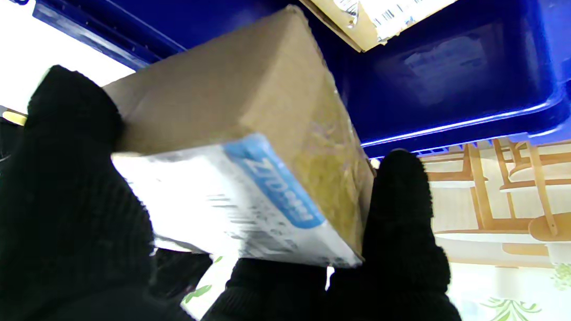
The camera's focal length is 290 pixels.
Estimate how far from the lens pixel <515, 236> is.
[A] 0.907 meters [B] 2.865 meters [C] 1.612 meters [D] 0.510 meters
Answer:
D
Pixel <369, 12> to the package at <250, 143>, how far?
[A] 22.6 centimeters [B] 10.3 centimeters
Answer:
A
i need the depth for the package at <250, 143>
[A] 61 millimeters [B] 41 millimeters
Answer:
A
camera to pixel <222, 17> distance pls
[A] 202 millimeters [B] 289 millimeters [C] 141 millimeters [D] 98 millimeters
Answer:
A
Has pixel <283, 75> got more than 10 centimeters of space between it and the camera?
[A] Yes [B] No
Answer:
B
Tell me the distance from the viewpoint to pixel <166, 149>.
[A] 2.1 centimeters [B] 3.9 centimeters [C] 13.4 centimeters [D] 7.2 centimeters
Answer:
D
